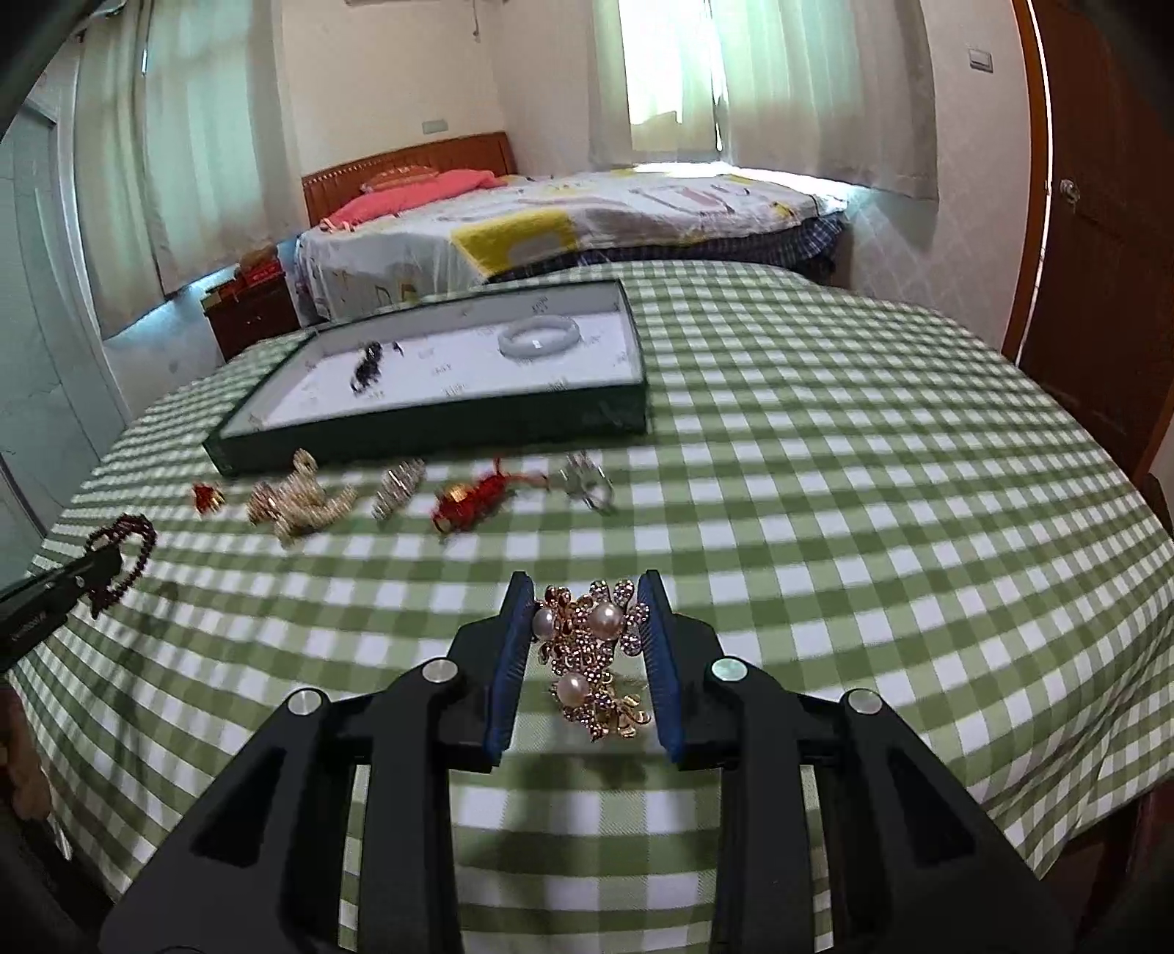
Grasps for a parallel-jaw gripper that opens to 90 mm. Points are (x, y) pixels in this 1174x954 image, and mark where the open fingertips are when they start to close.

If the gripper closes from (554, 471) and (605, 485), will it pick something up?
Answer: Yes

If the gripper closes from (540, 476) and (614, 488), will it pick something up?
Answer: Yes

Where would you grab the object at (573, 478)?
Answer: [[553, 470], [608, 479]]

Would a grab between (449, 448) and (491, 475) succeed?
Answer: No

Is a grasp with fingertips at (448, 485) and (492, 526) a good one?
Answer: Yes

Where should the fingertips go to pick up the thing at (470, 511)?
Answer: [[464, 477], [506, 517]]

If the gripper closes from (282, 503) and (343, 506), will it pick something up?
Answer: Yes

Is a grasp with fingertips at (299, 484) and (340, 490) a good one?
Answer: Yes

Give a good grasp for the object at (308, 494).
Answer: [[271, 503], [358, 507]]

